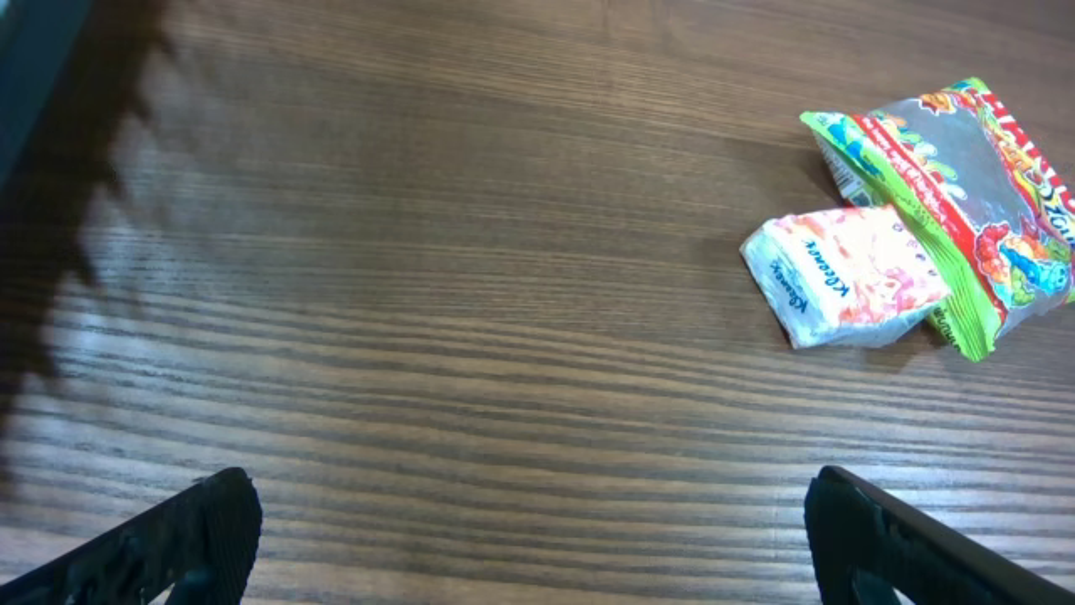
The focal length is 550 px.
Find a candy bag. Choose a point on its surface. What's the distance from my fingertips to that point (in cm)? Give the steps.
Where the fingertips would meet: pixel (534, 496), depth ≈ 9.5 cm
Candy bag: pixel (938, 157), depth ≈ 25.3 cm
Ahead = object depth − fingertip depth = 25.3 − 9.5 = 15.8 cm
Right of the fingertips ≈ 18.8 cm
Down from the fingertips ≈ -10.3 cm
Total distance = √(ahead² + right² + down²) = √(15.8² + 18.8² + (-10.3)²) = 26.6 cm
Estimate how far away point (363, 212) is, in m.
0.226
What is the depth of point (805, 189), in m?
0.285
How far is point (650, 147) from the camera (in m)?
0.274
